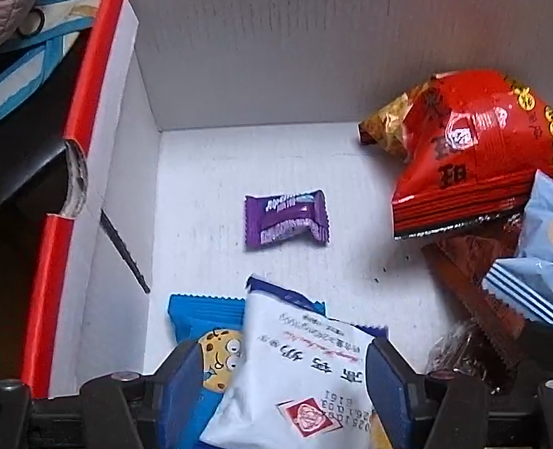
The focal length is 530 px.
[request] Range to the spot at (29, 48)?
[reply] 738mm
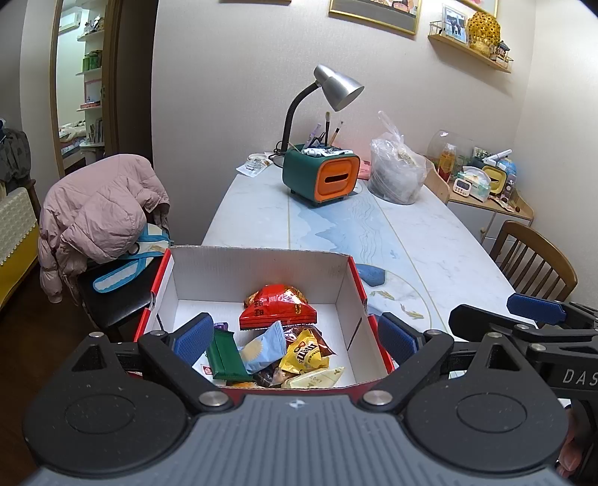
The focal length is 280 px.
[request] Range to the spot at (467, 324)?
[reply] 129mm
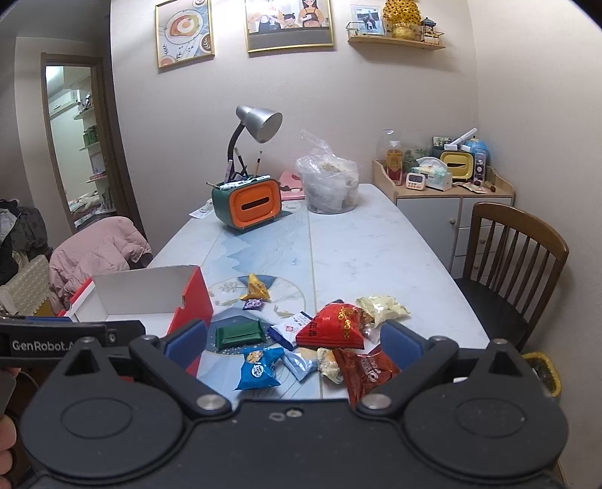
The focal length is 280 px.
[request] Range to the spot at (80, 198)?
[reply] 3223mm
